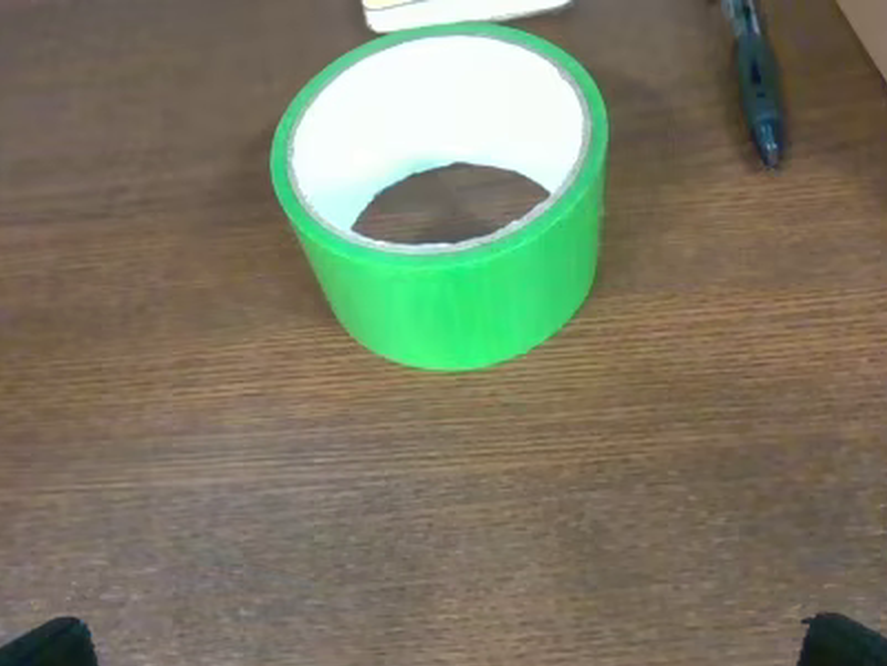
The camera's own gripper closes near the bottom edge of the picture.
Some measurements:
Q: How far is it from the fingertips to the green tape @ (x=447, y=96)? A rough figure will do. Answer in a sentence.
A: The green tape lies roughly 0.18 meters from the fingertips.
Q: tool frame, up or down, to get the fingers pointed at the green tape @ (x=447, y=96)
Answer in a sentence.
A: For pointing at the green tape @ (x=447, y=96), the required vertical shift in the gripper's own frame is up.
